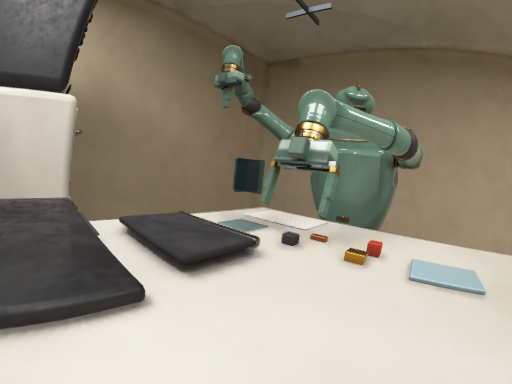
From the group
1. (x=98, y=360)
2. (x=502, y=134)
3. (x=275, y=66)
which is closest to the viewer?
(x=98, y=360)

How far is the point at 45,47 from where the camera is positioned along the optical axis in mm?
484

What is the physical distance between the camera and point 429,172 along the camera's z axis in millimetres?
2542

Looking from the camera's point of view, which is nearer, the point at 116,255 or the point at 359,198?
the point at 116,255

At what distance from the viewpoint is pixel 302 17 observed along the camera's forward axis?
2502mm

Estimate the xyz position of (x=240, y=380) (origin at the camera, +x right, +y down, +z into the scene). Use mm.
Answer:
(-10, 119, 119)

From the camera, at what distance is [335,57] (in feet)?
10.817

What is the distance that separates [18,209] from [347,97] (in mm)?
1064

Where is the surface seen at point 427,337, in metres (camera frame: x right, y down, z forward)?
(0.157, 0.134, 0.152)

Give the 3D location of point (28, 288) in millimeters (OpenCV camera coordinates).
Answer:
(-189, 80, 124)

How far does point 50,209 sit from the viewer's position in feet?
1.188

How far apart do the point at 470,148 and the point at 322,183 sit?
9.004ft

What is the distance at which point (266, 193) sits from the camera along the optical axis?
46.1cm

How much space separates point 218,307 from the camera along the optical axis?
207 millimetres

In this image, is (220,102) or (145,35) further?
(220,102)

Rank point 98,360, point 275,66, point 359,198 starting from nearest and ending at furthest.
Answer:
1. point 98,360
2. point 359,198
3. point 275,66

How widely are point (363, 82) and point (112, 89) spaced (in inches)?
130.93

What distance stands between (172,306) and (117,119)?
105.86 inches

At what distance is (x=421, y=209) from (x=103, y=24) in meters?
4.452

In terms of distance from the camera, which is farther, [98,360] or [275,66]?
[275,66]

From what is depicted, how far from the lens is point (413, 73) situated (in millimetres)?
2568

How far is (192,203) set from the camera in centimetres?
328.8

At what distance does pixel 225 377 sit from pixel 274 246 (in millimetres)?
305
